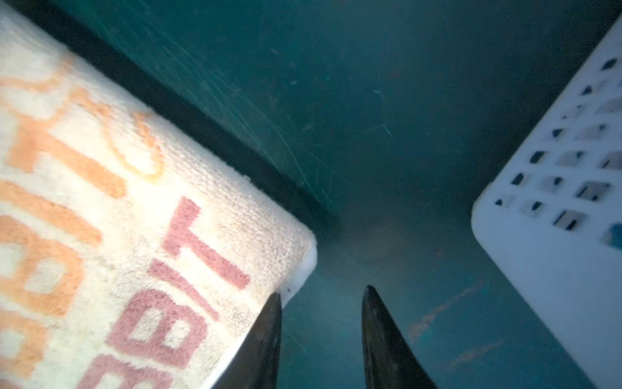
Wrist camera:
Q: Swinging the camera left or right would put the cream towel seen at <117, 218> closer to the centre of view. Which is it?
A: left
Q: If the robot kept only the right half of the image, would the part of the cream towel seen at <117, 218> still be visible?
A: no
